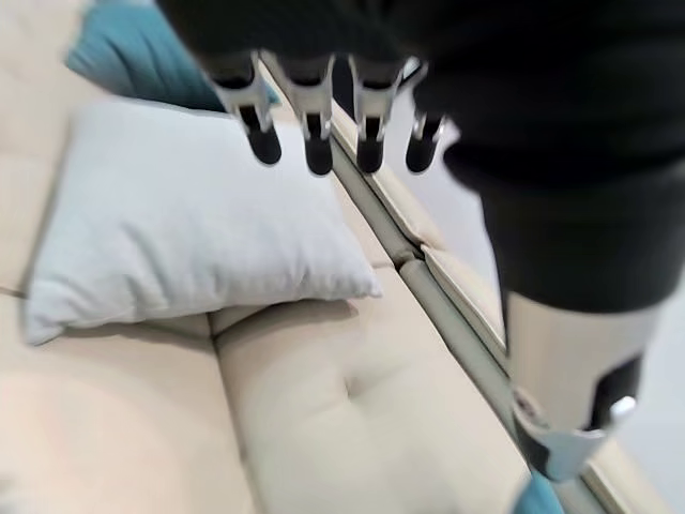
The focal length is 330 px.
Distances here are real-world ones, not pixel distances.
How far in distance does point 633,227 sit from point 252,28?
0.07 meters

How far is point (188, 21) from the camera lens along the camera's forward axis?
64mm

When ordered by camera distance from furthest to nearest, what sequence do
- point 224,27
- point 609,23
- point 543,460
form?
point 543,460 > point 224,27 > point 609,23

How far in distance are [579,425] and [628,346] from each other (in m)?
0.03

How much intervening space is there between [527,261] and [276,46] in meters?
0.07

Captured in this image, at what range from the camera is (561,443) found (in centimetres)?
9.6

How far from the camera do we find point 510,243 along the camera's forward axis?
0.214 feet

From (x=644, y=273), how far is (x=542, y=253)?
0.054 feet

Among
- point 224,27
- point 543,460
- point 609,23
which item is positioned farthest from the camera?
point 543,460

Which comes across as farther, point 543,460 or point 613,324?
point 543,460

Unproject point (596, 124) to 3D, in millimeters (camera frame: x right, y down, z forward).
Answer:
(33, -20, 45)

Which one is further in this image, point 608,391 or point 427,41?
point 608,391

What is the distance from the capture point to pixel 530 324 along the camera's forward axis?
74 millimetres

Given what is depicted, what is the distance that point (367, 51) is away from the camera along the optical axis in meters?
0.06

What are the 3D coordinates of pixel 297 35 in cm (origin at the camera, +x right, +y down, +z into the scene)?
(-1.0, -4.5, 6.2)

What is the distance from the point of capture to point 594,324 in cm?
6.6

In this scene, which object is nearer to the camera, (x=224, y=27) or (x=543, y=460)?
(x=224, y=27)

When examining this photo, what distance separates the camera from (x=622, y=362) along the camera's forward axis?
7.2 cm

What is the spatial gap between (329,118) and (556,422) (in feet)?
0.47

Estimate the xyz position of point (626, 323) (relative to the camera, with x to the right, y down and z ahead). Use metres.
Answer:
(0.053, 0.009, 0.065)

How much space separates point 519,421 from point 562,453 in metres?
0.01

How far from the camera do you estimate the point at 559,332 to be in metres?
0.07

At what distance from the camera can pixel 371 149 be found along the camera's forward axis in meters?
0.17
